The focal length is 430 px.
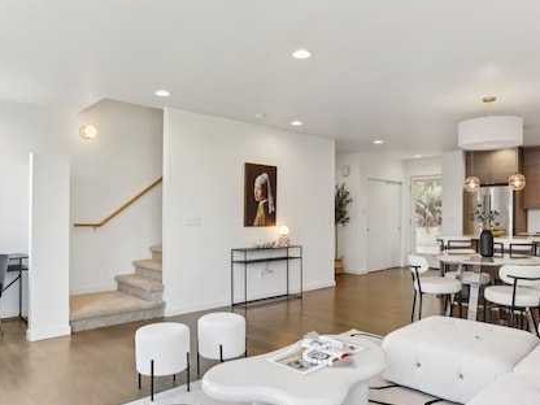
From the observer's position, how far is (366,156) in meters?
9.43

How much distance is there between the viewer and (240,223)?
6.25 metres

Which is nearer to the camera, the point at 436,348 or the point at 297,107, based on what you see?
the point at 436,348

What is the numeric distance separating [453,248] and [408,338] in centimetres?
346

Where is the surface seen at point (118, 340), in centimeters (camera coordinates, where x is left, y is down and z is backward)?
(154, 141, -433)

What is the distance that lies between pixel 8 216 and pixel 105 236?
3.91 ft

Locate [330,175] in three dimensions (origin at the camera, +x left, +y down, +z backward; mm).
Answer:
(-1097, -471, -7656)

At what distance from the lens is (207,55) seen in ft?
12.0

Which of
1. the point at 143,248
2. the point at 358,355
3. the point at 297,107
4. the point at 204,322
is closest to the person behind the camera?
the point at 358,355

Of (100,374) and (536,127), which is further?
(536,127)

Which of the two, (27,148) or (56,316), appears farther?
(27,148)

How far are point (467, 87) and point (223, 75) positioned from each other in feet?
8.22

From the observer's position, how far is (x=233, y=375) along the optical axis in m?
2.27

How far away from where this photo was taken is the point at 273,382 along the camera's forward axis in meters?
2.17

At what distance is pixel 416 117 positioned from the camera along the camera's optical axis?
5.85 meters

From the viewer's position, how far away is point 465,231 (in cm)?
836

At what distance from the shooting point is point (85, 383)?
10.6 ft

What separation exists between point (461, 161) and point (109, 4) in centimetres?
748

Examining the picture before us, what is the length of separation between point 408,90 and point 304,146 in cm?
280

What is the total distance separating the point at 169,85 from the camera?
4.49m

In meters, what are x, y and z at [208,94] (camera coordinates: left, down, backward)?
(0.67, -1.19, -4.80)

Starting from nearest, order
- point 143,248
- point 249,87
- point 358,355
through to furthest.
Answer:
1. point 358,355
2. point 249,87
3. point 143,248

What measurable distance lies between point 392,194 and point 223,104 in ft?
20.4
